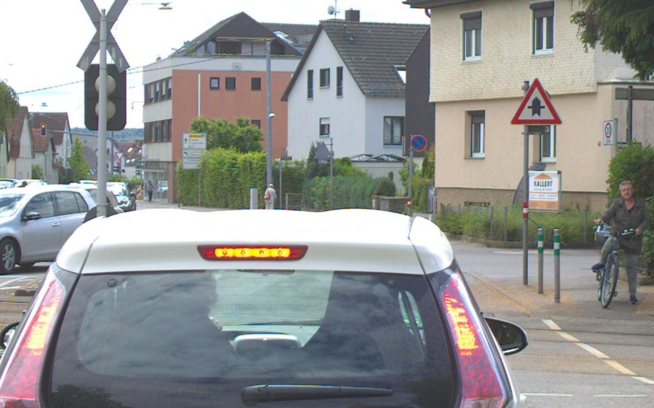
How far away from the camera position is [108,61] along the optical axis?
29.8 meters

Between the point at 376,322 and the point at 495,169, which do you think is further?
the point at 495,169

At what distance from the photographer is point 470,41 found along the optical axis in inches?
2250

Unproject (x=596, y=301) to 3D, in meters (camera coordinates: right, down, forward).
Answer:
(3.70, 1.33, 26.72)

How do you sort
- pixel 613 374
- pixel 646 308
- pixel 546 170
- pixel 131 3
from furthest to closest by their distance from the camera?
pixel 546 170
pixel 131 3
pixel 646 308
pixel 613 374

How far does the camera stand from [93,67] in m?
29.8

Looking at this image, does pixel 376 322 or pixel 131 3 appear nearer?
pixel 376 322

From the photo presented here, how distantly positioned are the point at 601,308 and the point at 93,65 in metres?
8.83

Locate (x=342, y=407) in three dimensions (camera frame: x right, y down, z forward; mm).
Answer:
(39, 514, 4962)

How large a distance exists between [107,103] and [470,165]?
28.5 metres

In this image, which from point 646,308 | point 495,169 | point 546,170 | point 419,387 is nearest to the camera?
point 419,387

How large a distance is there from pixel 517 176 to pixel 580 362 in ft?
117

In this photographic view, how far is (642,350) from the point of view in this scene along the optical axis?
68.1 ft

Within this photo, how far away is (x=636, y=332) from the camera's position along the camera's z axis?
23150 mm

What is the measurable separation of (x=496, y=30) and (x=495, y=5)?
2.45 ft

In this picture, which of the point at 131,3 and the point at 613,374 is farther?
the point at 131,3

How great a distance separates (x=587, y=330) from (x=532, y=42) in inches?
1236

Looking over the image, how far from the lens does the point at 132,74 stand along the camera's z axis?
30058 mm

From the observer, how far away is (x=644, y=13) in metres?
28.9

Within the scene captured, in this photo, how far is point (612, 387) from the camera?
54.9 ft

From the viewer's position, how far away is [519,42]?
54605mm

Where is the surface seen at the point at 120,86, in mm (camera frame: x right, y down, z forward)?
(-3132, -1772, 29649)

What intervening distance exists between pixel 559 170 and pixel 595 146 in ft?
4.82
